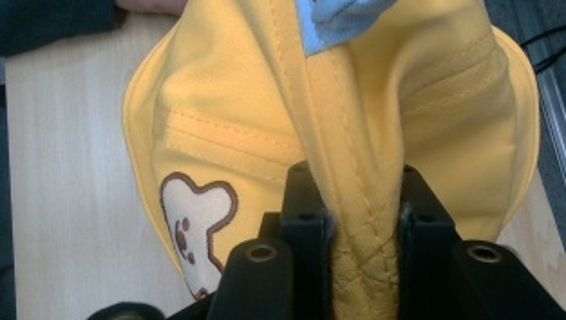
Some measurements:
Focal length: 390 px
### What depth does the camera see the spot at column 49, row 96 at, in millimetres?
441 mm

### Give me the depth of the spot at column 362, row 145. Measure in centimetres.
8.3 cm

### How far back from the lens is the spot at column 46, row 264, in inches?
15.7 in

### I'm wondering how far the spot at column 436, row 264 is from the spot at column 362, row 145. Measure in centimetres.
2.9 cm

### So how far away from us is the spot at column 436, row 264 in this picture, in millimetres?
77 mm

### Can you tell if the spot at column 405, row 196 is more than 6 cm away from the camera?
Yes

